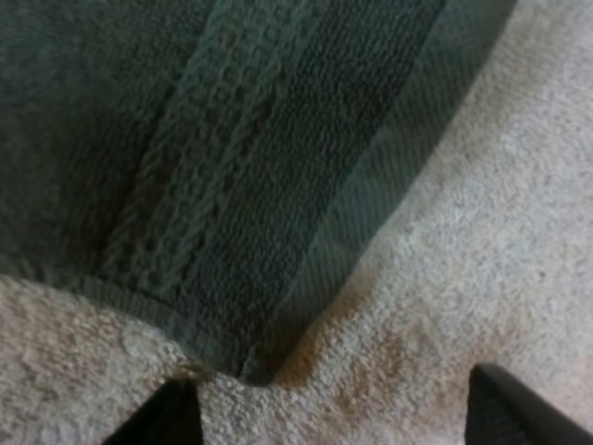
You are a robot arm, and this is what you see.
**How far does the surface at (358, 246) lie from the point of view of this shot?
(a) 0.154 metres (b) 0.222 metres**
(a)

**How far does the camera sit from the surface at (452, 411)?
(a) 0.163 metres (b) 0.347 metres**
(a)

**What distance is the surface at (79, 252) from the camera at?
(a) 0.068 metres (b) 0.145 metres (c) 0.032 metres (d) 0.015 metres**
(b)

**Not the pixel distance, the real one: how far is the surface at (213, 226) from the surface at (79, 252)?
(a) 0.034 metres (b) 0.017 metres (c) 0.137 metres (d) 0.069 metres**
(a)

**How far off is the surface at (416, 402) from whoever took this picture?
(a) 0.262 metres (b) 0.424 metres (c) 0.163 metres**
(c)

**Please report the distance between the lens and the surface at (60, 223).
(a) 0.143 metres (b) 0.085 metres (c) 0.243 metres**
(a)

